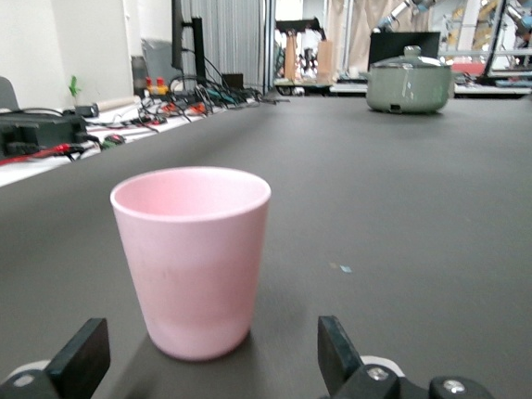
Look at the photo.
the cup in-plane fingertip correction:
Left: 0.9 cm and up: 4.2 cm
